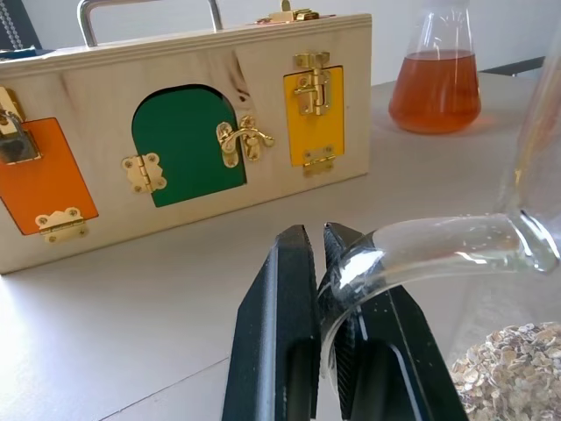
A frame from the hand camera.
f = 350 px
Which of pixel (177, 406) and pixel (182, 135) is at the front, depth-wise? Pixel (177, 406).
Which of pixel (80, 132) and pixel (218, 221) is at the front, depth-wise? Pixel (80, 132).
Which of pixel (141, 379) and pixel (230, 174) is at the front, depth-wise? Pixel (141, 379).
Please report the distance between the lens and pixel (127, 199). About 9 inches.
